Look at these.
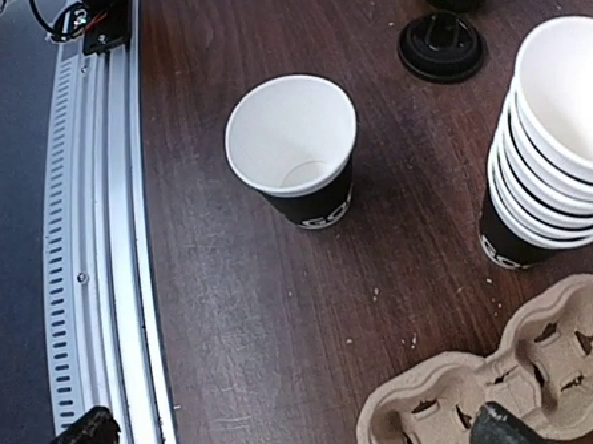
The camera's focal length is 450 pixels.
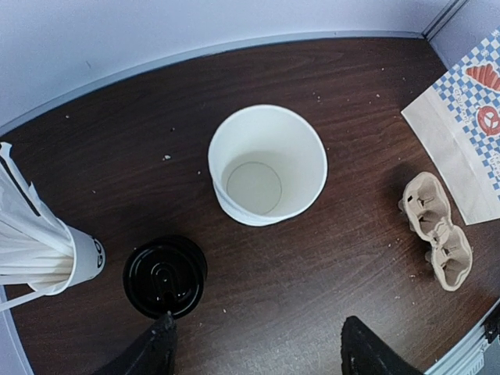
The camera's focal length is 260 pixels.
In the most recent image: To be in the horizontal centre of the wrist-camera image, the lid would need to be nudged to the right.
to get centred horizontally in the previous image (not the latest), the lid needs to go left.
